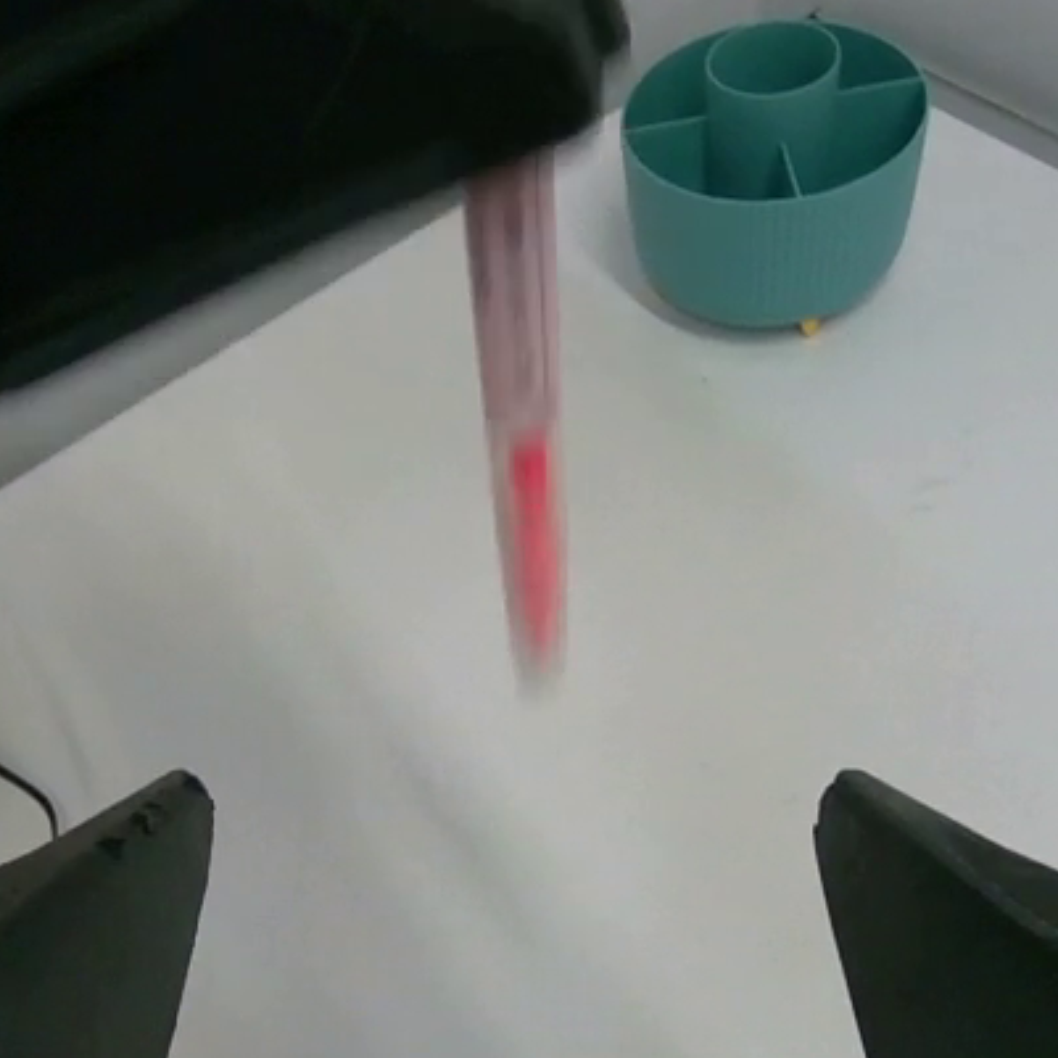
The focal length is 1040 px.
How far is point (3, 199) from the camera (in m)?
0.100
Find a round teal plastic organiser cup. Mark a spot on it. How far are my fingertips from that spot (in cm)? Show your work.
Where the fingertips would meet: pixel (514, 801), depth ≈ 14.9 cm
Round teal plastic organiser cup: pixel (774, 135), depth ≈ 48.3 cm
Forward = object depth - fingertip depth = 48.3 - 14.9 = 33.4 cm
Right of the fingertips ≈ 11.7 cm
Down from the fingertips ≈ -25.9 cm
Distance = sqrt(forward^2 + right^2 + down^2) = sqrt(33.4^2 + 11.7^2 + (-25.9)^2) = 43.9 cm
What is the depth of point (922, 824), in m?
0.118
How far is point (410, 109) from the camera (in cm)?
9.0
